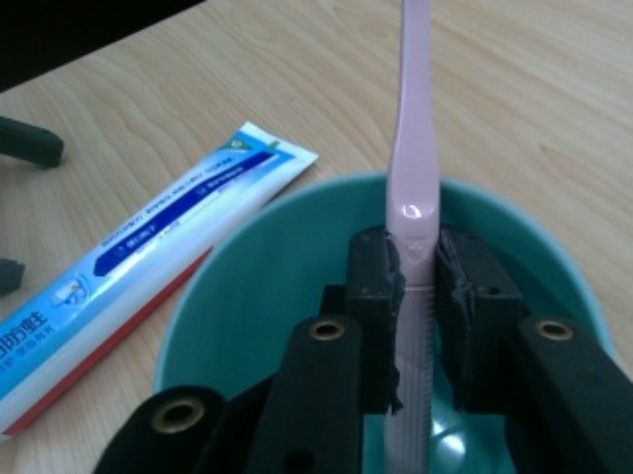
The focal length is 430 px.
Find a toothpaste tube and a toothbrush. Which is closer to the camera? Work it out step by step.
Toothpaste tube: pixel (36, 352), depth ≈ 17.1 cm
Toothbrush: pixel (412, 220), depth ≈ 9.8 cm
Compare the depths: 9.8 < 17.1
Answer: toothbrush
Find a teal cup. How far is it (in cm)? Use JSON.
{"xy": [254, 291], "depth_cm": 11.5}
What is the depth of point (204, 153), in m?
0.269
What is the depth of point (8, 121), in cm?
25.6
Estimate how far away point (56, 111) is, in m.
0.317
